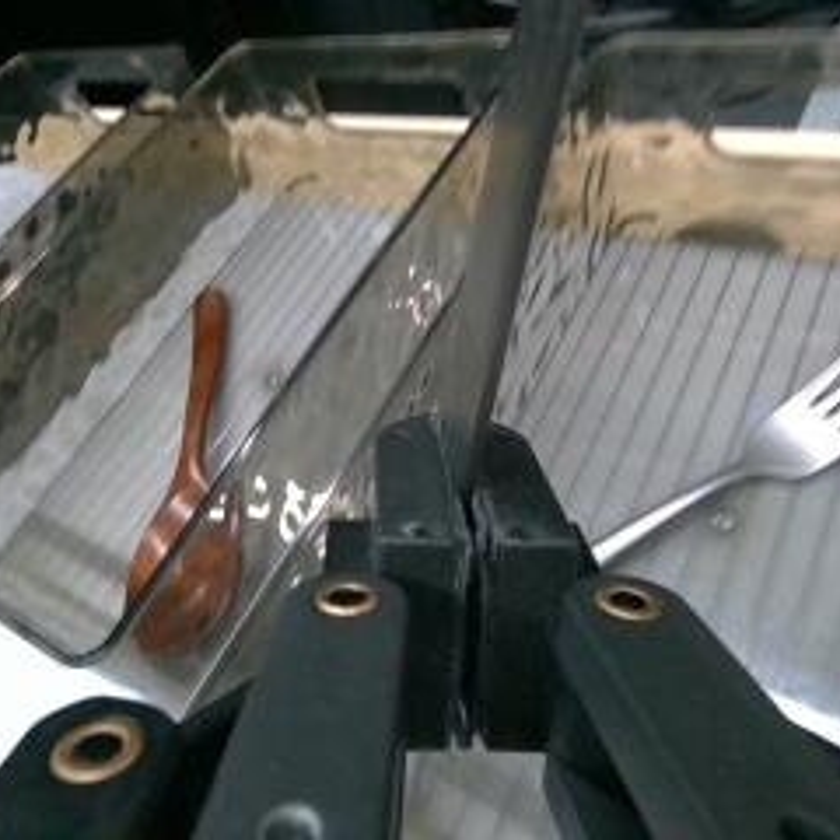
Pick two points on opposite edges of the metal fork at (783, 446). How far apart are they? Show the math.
Real span ≈ 2.2 cm
Opposite edges: (763, 422), (807, 476)
Span in the image = √((807 − 763)² + (476 − 422)²) = 70 px
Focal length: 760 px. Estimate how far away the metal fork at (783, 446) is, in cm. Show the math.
Distance from the camera = focal length × real span ÷ span in the image = 760 × 2.2 ÷ 70 = 23.9 cm
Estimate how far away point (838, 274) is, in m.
0.265
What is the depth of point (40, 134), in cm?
47.5
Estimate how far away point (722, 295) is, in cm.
27.5
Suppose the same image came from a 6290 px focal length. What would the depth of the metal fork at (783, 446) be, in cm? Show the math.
Distance from the camera = focal length × real span ÷ span in the image = 6290 × 2.2 ÷ 70 = 197.7 cm
